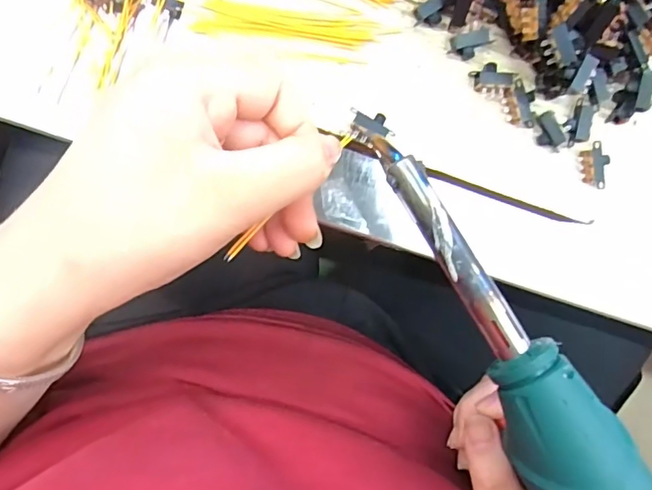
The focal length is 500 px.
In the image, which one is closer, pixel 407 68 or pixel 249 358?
pixel 407 68

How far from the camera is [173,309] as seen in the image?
0.34 meters

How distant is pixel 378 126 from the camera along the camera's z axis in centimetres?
22.1

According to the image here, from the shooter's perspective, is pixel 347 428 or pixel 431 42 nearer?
pixel 431 42

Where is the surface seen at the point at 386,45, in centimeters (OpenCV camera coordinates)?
(2.7, -8.9, 22.4)

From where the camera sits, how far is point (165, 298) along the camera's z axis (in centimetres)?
33.0

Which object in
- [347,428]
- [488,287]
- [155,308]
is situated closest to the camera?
[488,287]

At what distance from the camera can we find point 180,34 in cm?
21.5

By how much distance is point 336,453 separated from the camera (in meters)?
0.23

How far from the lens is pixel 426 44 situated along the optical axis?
0.738 ft

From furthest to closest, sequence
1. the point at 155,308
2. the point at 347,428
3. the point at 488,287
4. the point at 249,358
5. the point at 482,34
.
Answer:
the point at 155,308 > the point at 249,358 > the point at 347,428 > the point at 482,34 > the point at 488,287

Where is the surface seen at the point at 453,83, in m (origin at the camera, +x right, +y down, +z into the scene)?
(0.058, -0.074, 0.227)

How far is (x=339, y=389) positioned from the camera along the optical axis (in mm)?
276

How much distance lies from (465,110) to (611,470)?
157 millimetres

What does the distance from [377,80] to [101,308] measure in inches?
5.74

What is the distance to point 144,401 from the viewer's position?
23.7 centimetres

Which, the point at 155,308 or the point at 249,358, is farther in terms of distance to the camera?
the point at 155,308

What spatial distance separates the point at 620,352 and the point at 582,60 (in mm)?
268

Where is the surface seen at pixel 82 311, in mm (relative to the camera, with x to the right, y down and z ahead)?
(-81, 22, 174)

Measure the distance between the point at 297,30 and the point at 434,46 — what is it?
2.43 inches

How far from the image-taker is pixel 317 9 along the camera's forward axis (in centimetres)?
22.2

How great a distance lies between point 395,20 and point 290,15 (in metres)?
0.05
